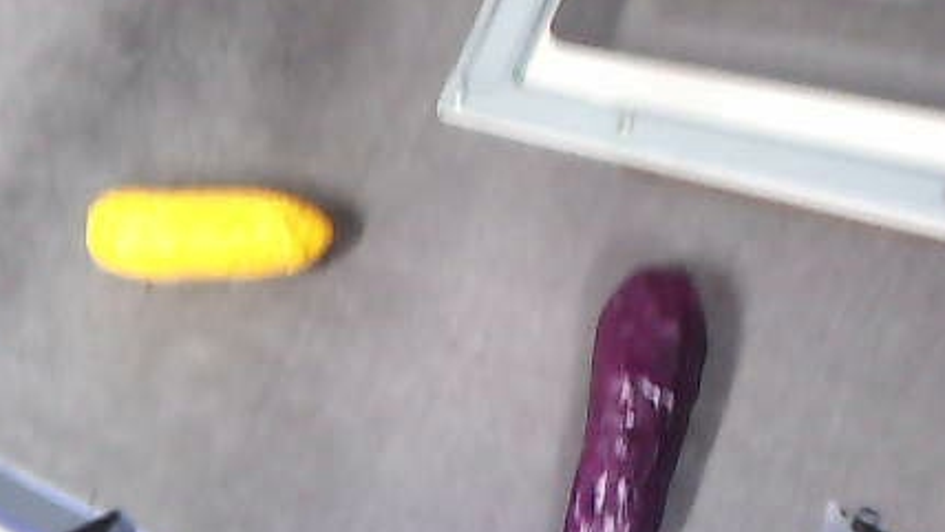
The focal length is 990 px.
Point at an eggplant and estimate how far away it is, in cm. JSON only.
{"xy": [648, 347], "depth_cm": 36.5}
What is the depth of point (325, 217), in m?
0.483
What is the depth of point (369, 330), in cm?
46.0
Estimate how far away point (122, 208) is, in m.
0.479
